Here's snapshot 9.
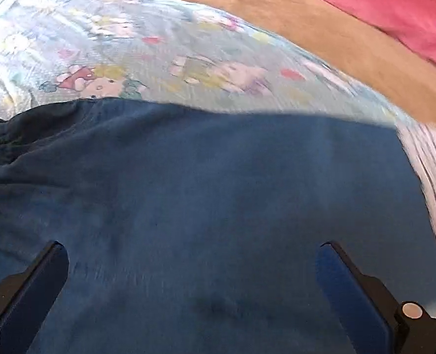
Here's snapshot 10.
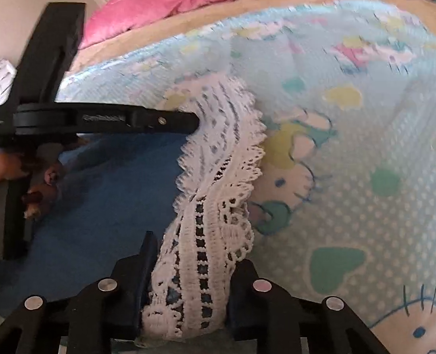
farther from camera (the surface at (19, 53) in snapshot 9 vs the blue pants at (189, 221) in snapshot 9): surface at (19, 53) in snapshot 9
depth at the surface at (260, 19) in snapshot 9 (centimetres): 52.3
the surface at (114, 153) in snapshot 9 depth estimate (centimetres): 24.5
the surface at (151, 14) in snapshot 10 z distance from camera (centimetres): 76.6
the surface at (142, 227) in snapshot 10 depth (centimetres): 14.8
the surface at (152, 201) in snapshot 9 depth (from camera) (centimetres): 22.5
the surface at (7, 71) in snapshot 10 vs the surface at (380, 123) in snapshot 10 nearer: surface at (380, 123) in snapshot 10
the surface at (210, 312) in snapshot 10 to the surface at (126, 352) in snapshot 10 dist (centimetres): 7.2
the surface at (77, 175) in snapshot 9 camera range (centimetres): 22.2
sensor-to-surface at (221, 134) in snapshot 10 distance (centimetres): 17.2
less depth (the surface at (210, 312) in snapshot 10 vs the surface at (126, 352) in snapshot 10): surface at (210, 312) in snapshot 10
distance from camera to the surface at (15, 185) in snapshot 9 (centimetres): 20.3
